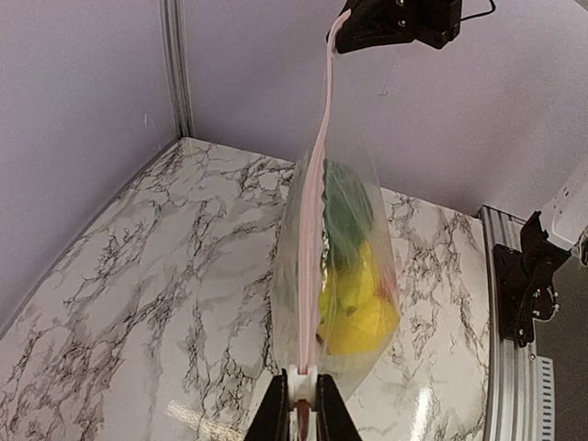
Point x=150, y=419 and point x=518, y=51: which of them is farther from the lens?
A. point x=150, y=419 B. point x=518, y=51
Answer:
B
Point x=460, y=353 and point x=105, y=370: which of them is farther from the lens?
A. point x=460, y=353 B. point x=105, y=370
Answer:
A
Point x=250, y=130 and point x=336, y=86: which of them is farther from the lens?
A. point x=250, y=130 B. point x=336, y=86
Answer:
A
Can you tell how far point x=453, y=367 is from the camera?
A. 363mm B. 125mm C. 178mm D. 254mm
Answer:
A
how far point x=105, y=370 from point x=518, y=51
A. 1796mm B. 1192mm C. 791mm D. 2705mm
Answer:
C
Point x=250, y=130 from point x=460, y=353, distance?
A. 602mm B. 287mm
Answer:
A
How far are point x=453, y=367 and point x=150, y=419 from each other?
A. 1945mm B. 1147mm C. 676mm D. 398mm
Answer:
D
